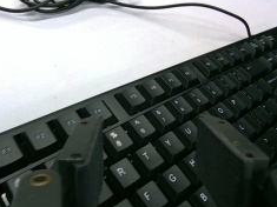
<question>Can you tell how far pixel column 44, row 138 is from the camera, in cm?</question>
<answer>~13.6 centimeters.</answer>
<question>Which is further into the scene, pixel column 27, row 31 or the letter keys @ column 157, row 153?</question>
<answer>Pixel column 27, row 31.</answer>
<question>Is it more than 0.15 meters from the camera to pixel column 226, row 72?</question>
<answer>Yes.</answer>
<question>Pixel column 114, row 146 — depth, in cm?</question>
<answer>~14.6 centimeters.</answer>
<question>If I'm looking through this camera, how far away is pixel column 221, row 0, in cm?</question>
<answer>~37.6 centimeters.</answer>
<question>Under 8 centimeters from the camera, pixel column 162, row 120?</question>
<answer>No.</answer>
